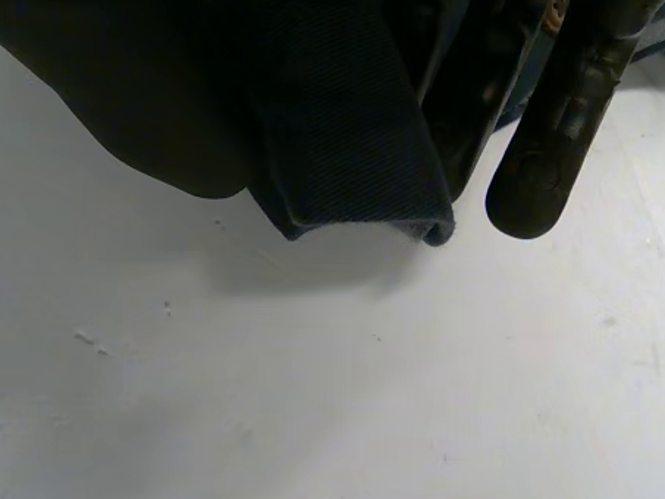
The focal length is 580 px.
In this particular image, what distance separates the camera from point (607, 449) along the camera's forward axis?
0.587 feet

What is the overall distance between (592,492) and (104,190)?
6.26 inches

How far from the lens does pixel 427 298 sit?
6.12 inches

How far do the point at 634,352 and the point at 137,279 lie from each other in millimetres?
166

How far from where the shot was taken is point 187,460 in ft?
0.38

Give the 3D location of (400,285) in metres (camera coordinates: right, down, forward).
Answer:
(0.018, 0.009, 0.152)

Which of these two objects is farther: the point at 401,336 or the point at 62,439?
the point at 401,336

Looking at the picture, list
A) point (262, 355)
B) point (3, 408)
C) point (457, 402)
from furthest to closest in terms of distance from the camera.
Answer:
point (457, 402) → point (262, 355) → point (3, 408)

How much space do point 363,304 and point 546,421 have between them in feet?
0.23

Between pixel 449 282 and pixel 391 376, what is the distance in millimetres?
33

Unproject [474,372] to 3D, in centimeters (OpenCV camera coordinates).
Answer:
(3.9, 3.3, 15.9)

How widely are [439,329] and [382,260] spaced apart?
2.5cm

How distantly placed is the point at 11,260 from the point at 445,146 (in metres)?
0.09

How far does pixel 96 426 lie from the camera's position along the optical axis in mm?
110

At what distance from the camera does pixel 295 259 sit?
138 mm

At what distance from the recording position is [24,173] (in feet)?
0.37

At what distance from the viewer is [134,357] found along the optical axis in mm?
116

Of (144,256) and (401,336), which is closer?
(144,256)

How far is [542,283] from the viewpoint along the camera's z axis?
0.18 m

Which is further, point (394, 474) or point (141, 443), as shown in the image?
point (394, 474)

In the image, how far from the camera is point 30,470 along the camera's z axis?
10.3 centimetres

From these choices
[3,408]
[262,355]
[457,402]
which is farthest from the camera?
[457,402]

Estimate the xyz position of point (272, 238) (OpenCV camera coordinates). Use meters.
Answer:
(-0.014, -0.003, 0.136)
